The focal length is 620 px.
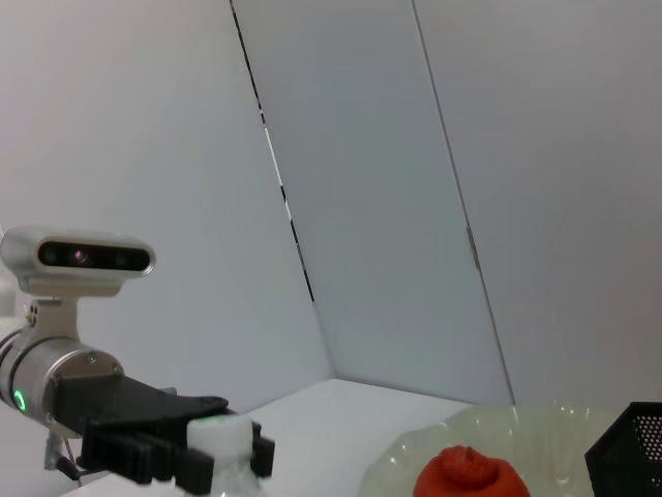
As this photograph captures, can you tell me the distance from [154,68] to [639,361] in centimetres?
74.9

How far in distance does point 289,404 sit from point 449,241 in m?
0.40

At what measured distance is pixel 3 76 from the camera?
83.3 centimetres

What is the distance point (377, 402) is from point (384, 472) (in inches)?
13.42

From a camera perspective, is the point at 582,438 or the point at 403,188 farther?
the point at 403,188

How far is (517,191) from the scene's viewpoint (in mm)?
605

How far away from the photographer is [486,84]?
1.972 feet

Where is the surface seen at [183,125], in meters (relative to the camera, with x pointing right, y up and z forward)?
(-0.233, 0.187, 0.948)

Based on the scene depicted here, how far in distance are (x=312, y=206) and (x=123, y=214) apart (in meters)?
0.27

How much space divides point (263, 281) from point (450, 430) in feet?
1.66

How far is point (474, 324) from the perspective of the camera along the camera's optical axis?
2.341ft

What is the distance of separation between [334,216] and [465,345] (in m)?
0.28

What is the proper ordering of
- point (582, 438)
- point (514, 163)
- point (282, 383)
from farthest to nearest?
point (282, 383), point (514, 163), point (582, 438)

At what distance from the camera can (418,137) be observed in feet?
2.31

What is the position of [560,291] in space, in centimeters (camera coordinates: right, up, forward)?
(21.0, -3.9, 59.6)

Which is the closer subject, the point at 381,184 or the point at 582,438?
the point at 582,438

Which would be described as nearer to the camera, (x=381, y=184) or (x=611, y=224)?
(x=611, y=224)

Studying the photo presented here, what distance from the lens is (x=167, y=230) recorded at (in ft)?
3.05

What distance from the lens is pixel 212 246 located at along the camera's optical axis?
0.96 m

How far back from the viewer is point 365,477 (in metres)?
0.51

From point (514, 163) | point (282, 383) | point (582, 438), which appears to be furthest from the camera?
point (282, 383)

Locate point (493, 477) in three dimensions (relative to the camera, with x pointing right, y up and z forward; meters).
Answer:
(0.113, -0.166, 0.460)

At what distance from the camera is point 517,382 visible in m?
0.68
